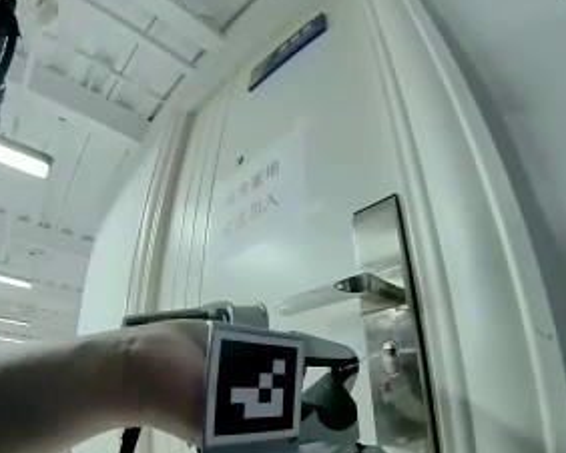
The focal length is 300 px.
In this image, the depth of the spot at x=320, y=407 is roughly 16.6 centimetres.
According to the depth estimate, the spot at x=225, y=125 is 97.9 centimetres from the camera.
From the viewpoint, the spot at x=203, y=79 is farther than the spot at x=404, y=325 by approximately 110.1 centimetres.
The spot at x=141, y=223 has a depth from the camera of 105.8 centimetres.
